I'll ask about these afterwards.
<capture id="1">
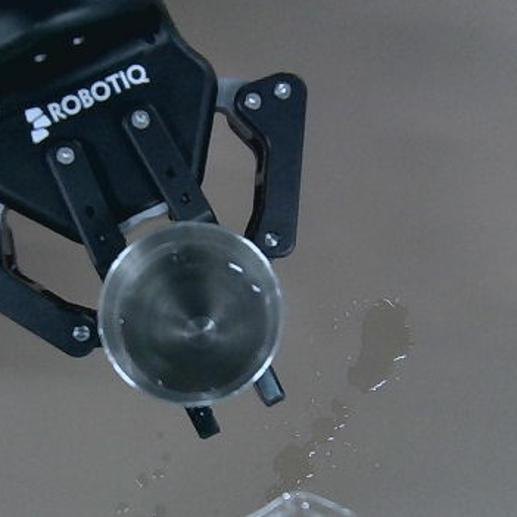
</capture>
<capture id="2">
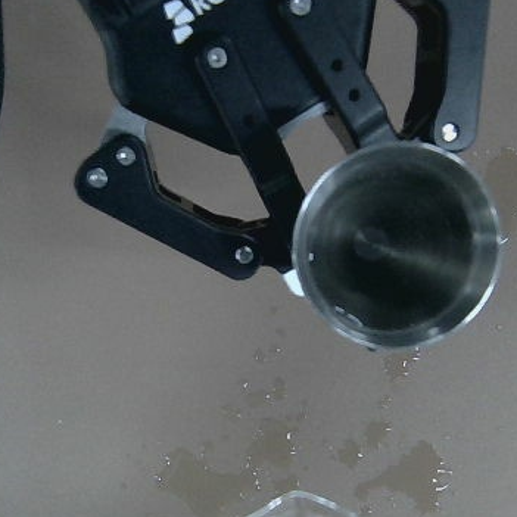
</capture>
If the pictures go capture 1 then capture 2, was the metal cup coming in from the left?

yes

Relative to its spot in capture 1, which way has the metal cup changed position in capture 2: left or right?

right

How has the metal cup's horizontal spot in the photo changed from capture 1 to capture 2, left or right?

right

